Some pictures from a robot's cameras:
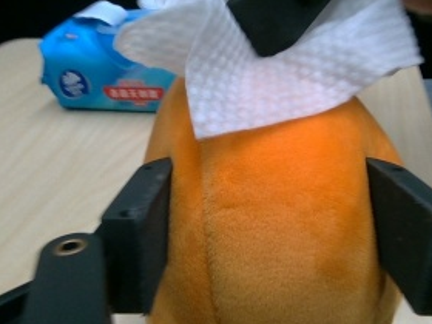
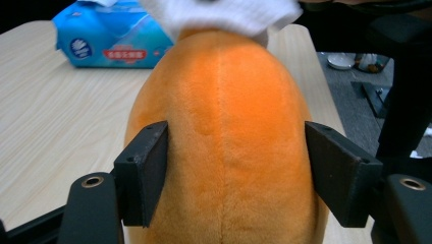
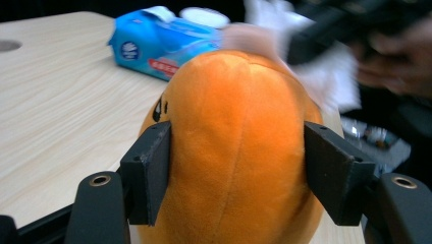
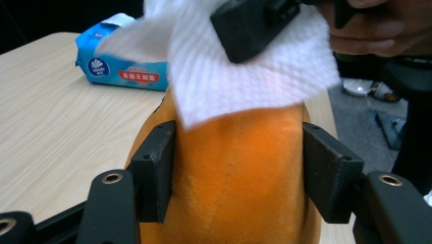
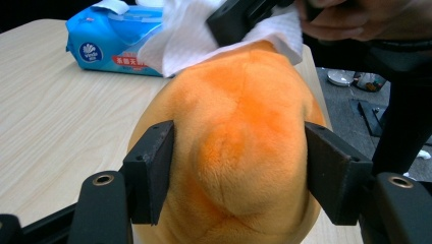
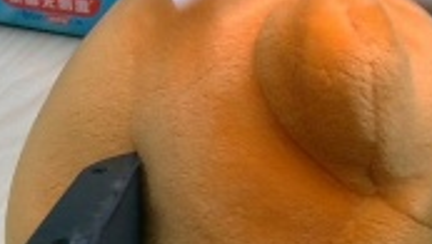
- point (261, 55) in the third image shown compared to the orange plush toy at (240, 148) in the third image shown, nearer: the orange plush toy at (240, 148) in the third image shown
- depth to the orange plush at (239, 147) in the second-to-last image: 7.6 cm
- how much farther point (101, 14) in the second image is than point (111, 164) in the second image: 8.9 cm
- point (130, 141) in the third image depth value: 22.8 cm
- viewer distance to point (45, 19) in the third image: 44.1 cm
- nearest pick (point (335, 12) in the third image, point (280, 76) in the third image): point (280, 76) in the third image
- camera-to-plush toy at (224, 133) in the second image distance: 8.1 cm
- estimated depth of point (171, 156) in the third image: 8.9 cm
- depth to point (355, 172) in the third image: 6.4 cm
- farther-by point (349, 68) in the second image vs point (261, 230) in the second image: 140.9 cm
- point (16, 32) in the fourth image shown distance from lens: 118.7 cm
